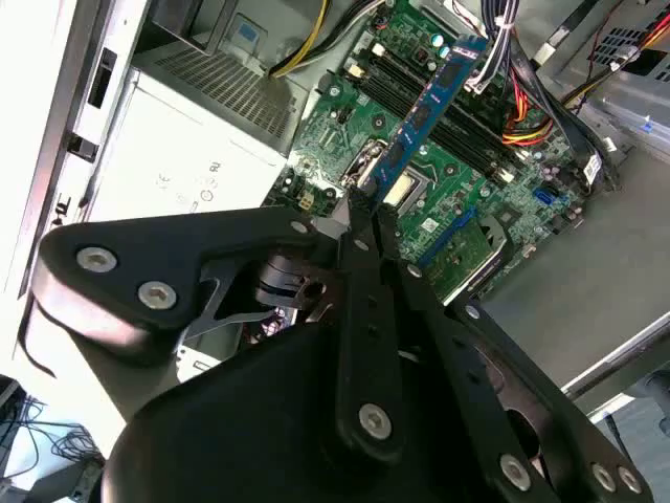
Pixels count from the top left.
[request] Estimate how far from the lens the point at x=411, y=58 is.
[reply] It's about 30.2 centimetres away.
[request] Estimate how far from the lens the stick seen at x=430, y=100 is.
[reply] It's about 15.8 centimetres away.
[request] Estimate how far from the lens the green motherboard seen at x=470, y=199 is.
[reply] It's about 36.7 centimetres away.
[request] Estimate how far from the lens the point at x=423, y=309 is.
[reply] It's about 10.5 centimetres away.
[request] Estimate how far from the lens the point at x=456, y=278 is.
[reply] It's about 33.6 centimetres away.
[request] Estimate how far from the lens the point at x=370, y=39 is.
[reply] It's about 30.0 centimetres away.
